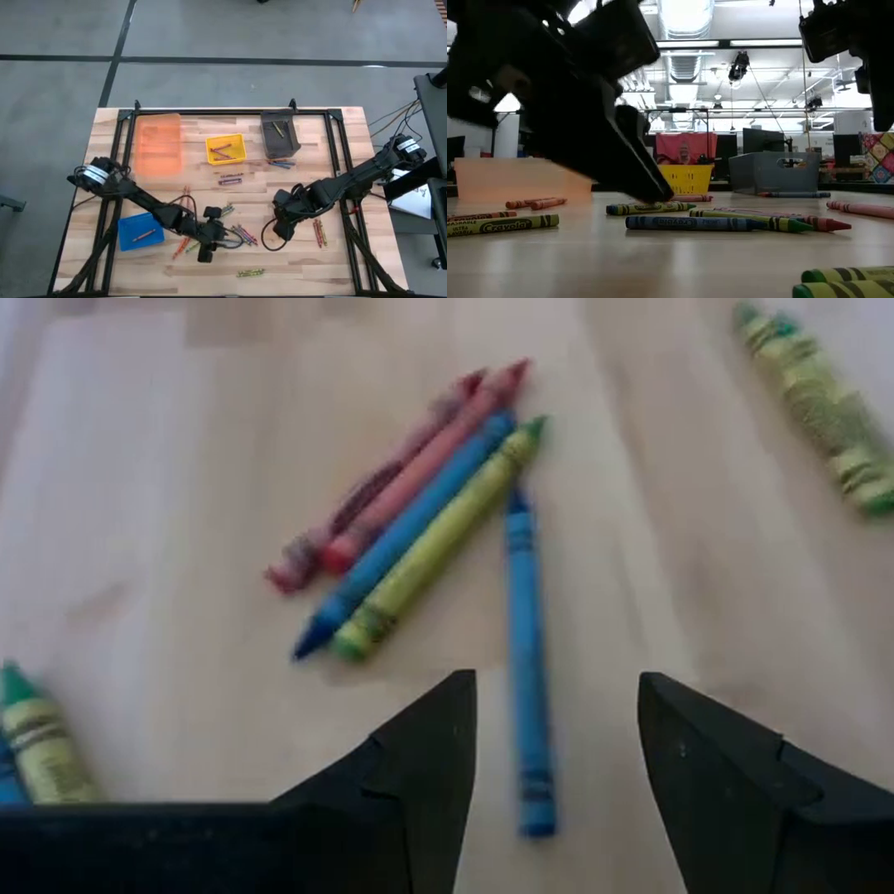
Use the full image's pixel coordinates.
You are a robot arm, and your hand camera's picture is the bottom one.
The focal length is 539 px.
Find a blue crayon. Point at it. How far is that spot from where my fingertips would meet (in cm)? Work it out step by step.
Where the fingertips would meet: pixel (560, 694), depth ≈ 11.0 cm
Blue crayon: pixel (527, 666), depth ≈ 12.9 cm
Forward = object depth − fingertip depth = 12.9 − 11.0 = 1.9 cm
Right of the fingertips ≈ -0.6 cm
Down from the fingertips ≈ -0.3 cm
Distance = √(forward² + right² + down²) = √(1.9² + (-0.6)² + (-0.3)²) = 2.0 cm
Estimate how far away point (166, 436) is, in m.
0.160
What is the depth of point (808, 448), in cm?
16.9
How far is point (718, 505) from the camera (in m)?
0.157
